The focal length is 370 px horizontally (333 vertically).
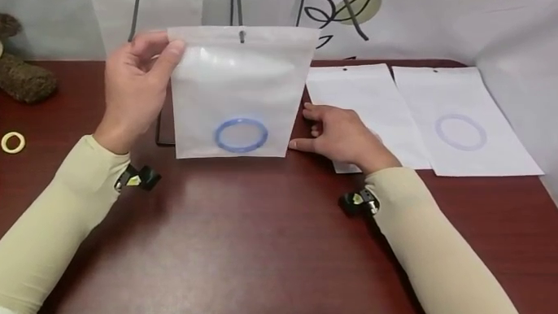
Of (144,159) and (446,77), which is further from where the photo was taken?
(446,77)

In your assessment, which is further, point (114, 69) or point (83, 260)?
point (83, 260)

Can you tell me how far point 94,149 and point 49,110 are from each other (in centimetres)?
32.8

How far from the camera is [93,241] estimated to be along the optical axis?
1.660ft

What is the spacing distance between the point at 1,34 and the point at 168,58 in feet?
1.30

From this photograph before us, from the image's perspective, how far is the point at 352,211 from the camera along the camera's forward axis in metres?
0.60

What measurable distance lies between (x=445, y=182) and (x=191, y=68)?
44.1cm

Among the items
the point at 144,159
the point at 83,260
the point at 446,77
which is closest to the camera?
the point at 83,260

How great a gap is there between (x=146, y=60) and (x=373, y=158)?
334mm

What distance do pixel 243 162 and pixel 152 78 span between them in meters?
0.28

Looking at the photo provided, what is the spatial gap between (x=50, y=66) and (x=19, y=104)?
0.12 meters

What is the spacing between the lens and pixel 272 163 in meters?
0.63

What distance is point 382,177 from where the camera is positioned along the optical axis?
524mm

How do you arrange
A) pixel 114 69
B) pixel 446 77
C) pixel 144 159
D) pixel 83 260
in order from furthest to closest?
1. pixel 446 77
2. pixel 144 159
3. pixel 83 260
4. pixel 114 69

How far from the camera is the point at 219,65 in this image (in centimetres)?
41.7

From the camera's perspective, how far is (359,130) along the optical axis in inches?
22.26

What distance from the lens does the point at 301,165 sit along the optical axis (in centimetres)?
63.2

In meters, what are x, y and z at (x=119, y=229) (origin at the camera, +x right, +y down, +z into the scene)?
(-0.224, 0.116, 0.521)

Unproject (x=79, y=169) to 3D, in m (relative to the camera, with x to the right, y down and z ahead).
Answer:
(-0.204, 0.018, 0.362)

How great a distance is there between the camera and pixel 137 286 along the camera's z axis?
49.6cm

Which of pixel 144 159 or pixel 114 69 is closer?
pixel 114 69

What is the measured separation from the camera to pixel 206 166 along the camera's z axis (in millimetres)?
597

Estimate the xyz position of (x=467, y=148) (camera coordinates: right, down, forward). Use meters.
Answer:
(0.292, -0.020, 0.683)
